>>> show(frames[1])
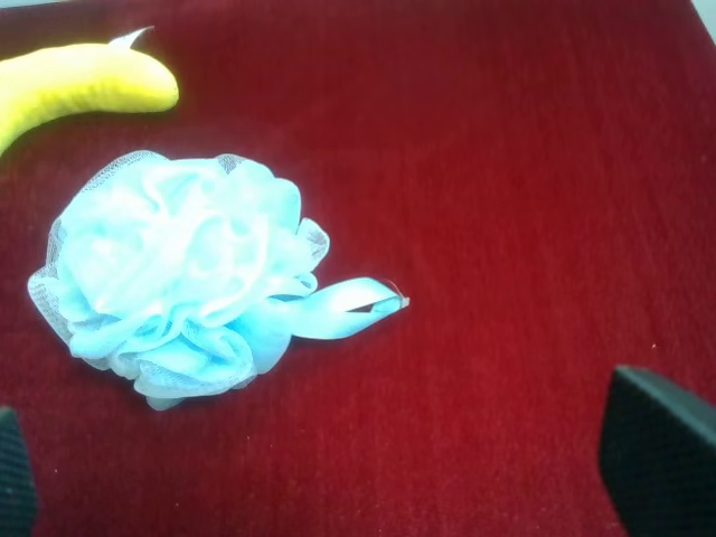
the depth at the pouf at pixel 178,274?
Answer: 0.328 metres
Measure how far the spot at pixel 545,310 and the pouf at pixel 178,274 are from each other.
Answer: 0.211 metres
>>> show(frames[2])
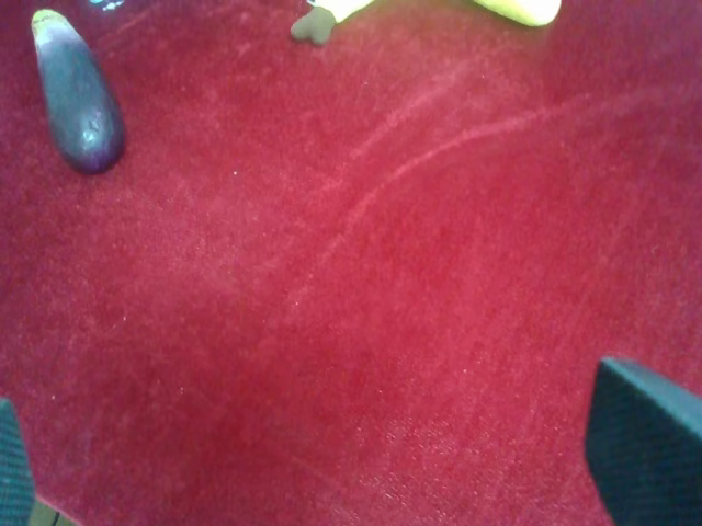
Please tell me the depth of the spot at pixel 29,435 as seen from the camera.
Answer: 0.359 metres
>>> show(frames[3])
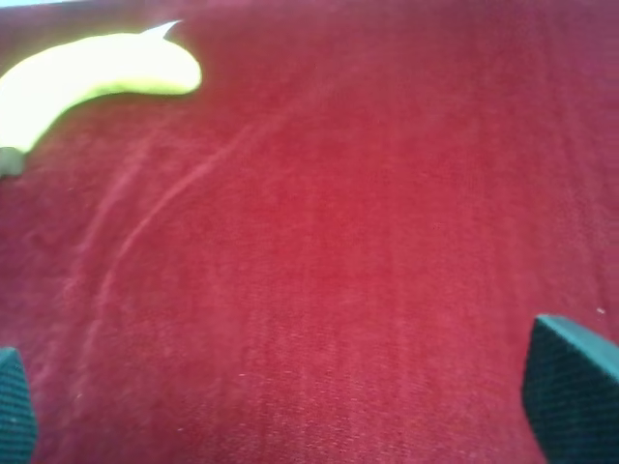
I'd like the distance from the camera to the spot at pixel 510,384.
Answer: 0.359 metres
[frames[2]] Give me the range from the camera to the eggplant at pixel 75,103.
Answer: 0.409 metres
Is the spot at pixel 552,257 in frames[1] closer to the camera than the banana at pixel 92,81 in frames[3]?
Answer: yes
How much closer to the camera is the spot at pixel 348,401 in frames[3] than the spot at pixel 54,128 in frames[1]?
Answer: 0.156 metres
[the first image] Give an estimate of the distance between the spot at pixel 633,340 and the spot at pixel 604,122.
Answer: 0.174 metres
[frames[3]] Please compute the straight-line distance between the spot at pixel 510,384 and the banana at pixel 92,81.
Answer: 0.401 metres
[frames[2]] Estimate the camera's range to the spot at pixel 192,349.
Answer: 0.378 metres
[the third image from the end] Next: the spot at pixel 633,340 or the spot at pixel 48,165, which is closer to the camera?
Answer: the spot at pixel 633,340
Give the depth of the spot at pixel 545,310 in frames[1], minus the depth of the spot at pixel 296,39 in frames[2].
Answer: -0.086 metres
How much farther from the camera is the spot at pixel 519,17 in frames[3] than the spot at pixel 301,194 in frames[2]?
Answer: 0.117 metres
